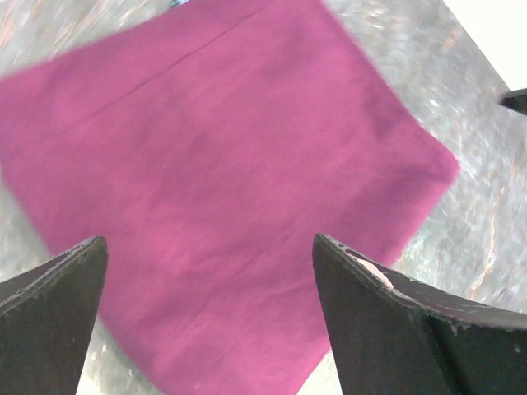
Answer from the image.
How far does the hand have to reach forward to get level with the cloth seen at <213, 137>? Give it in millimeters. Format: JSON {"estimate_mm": 163}
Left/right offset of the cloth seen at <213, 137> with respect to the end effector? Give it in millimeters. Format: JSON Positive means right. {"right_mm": 3}
